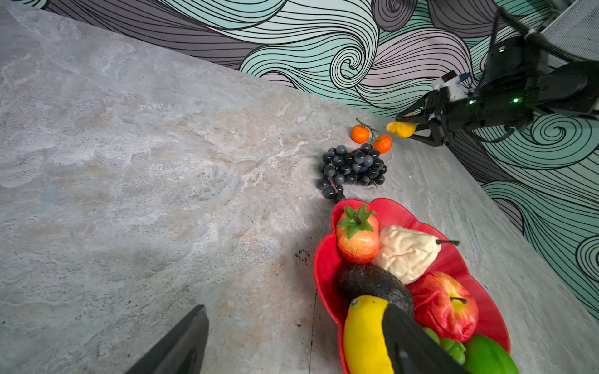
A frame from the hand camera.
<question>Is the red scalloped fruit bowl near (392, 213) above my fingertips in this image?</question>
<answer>Yes.</answer>
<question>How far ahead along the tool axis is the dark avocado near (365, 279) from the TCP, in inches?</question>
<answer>3.9 inches in the pointing direction.</answer>
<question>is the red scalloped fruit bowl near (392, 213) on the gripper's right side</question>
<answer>yes</answer>
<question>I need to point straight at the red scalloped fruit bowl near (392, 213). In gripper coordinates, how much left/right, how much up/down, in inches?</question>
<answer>It's 5.8 inches right and 3.4 inches down.</answer>
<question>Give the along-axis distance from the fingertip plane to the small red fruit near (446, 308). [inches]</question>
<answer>It's 3.2 inches.</answer>
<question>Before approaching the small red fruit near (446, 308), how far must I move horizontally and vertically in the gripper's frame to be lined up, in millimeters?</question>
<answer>Shift 158 millimeters right and 115 millimeters down.</answer>
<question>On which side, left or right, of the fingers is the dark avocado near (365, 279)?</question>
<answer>The answer is right.</answer>
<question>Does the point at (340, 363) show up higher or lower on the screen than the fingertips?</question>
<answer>The point at (340, 363) is lower in the 2D image.</answer>
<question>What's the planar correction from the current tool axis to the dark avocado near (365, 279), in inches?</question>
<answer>The gripper should go 3.0 inches right and 3.7 inches down.</answer>
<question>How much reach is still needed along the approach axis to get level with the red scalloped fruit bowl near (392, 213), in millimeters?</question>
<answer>Approximately 209 millimeters.</answer>
